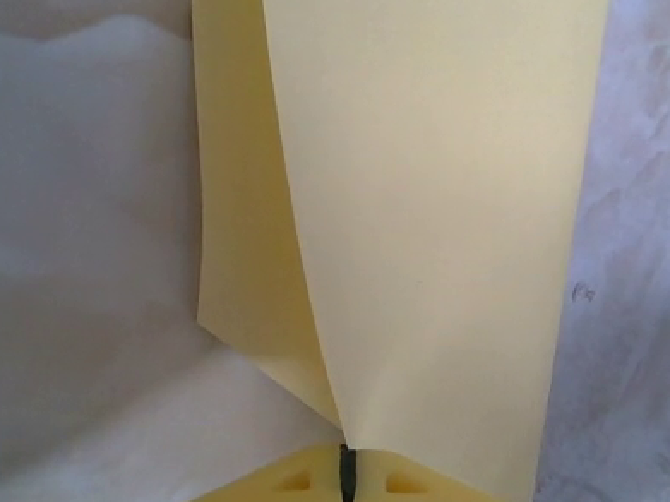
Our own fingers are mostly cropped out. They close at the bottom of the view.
**What left-right shift would put the TCP in line with the sheet located at (441, 79)?**
Roughly 1.5 cm right for the sheet located at (441, 79).

**Teleop check: in the wrist view, should I jog up or down to line up with the sheet located at (441, 79), and how far?**
A correction of 4.6 cm up.

**If the hand keeps moving straight where it points, how far until the fingertips are level with the sheet located at (441, 79)?**
4.6 cm.

